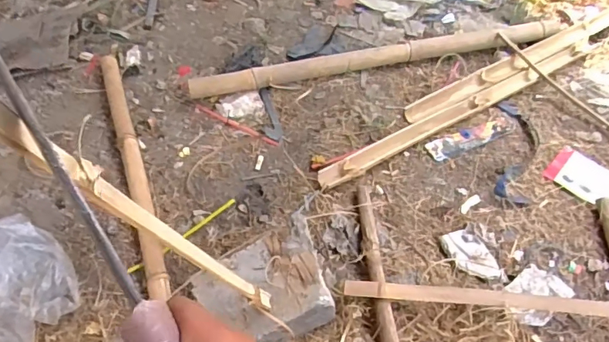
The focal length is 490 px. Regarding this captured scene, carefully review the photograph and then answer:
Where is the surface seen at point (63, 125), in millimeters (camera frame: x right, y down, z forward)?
(-527, -100, 1077)

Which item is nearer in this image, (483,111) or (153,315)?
(153,315)

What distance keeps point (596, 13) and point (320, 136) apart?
0.855 metres

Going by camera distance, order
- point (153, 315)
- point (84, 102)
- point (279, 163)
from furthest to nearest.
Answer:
point (84, 102), point (279, 163), point (153, 315)

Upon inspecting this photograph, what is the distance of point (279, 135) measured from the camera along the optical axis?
106.0 centimetres

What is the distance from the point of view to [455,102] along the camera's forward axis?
108.4 centimetres

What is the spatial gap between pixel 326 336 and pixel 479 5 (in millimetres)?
999

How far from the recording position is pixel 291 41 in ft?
4.042

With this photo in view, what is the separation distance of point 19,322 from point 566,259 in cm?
92.2

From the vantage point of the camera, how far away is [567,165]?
0.992 m

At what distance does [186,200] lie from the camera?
3.165ft

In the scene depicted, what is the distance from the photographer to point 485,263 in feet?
2.781

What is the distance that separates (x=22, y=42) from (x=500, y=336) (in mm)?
1262

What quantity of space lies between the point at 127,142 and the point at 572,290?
86.6 centimetres

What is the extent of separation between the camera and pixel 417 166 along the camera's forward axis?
99.2cm

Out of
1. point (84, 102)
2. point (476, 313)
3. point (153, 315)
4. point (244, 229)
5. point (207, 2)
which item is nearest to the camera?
point (153, 315)

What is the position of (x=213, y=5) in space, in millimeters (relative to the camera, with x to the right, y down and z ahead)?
(-247, -449, 1337)

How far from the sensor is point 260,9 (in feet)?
4.330

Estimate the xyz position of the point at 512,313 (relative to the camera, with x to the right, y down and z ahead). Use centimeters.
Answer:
(32.6, 22.3, 76.7)

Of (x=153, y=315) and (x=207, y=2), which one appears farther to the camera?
(x=207, y=2)

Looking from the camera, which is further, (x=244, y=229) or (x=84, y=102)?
(x=84, y=102)

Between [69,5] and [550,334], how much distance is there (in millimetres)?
1440

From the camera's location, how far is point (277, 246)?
77.2 cm
